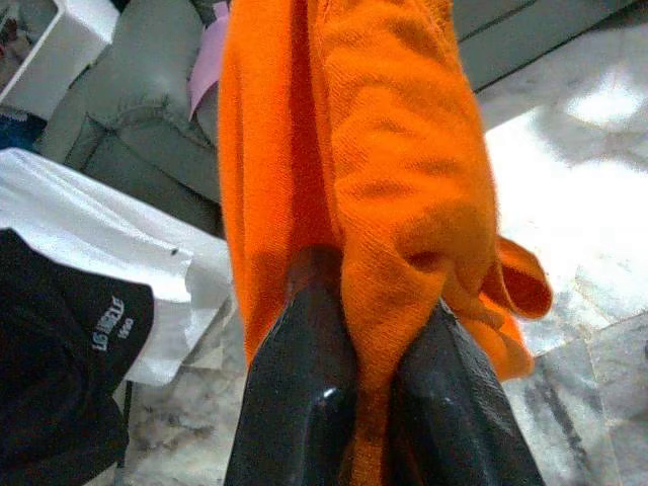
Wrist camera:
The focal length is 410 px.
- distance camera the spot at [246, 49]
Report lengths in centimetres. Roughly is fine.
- Approximately 11 cm.
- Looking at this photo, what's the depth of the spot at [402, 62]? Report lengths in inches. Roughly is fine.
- Approximately 3 in.
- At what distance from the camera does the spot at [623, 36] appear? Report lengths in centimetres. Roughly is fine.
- Approximately 96 cm.
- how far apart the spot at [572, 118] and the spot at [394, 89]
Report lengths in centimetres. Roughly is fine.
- Approximately 105 cm.
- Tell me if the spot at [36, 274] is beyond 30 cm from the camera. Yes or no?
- Yes.
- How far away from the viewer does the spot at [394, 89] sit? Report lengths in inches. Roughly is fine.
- Approximately 3 in.
